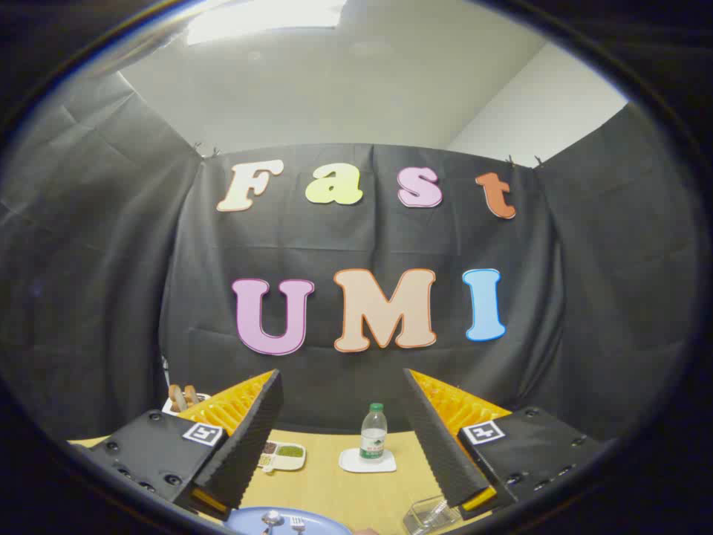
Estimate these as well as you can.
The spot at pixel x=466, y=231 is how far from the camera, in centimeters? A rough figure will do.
90 cm

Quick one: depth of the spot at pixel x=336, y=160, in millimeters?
1001 mm

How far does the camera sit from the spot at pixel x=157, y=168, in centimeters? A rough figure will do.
73 cm

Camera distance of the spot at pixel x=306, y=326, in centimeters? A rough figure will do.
76 cm

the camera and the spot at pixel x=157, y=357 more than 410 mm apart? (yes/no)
Yes

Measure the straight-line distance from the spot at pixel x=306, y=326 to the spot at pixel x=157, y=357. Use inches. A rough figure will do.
25 in

